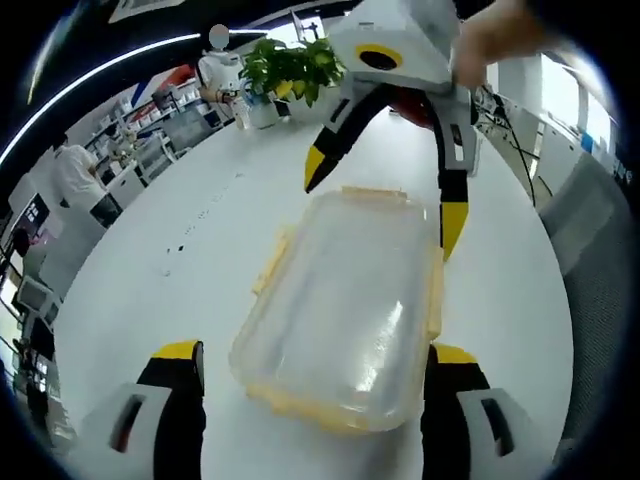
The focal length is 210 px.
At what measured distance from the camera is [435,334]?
0.095 metres

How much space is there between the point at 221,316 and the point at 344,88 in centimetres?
25.9

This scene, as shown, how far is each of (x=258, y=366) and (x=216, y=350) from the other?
0.062 meters

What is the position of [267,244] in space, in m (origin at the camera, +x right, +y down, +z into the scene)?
(-0.064, -0.004, 0.270)

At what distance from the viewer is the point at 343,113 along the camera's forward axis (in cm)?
15.5

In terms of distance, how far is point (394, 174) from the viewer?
0.327m

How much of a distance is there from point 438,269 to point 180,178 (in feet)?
2.368

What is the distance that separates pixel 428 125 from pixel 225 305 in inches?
10.92

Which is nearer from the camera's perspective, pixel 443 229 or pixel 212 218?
pixel 443 229

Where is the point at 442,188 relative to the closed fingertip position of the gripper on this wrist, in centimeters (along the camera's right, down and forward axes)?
(9.1, -9.2, 0.2)

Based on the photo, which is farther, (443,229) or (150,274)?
(150,274)

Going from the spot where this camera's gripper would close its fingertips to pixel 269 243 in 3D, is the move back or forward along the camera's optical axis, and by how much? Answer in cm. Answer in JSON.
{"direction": "forward", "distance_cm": 14.6}

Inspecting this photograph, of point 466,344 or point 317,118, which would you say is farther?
point 317,118

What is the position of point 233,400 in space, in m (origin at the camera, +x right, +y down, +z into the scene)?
(-0.076, 0.140, 0.146)

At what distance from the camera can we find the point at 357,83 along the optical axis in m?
0.136

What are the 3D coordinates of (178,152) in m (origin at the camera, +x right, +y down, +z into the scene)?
(-1.303, -0.900, 1.542)

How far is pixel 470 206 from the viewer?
9.79 inches

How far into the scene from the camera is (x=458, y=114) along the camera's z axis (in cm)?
10.1

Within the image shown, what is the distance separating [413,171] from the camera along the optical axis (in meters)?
0.326

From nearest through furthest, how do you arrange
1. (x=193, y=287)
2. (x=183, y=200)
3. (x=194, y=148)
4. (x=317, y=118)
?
1. (x=193, y=287)
2. (x=183, y=200)
3. (x=317, y=118)
4. (x=194, y=148)

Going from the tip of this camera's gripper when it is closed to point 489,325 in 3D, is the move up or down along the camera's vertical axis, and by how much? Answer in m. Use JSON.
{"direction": "down", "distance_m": 0.024}

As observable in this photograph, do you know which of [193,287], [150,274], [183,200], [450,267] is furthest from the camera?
[183,200]

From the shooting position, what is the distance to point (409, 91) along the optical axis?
0.415 feet

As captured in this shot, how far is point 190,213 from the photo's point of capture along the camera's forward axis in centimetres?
37.7

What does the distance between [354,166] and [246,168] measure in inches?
9.98

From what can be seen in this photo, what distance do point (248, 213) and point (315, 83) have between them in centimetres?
47.0

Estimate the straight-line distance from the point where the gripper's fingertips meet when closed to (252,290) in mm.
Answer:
124
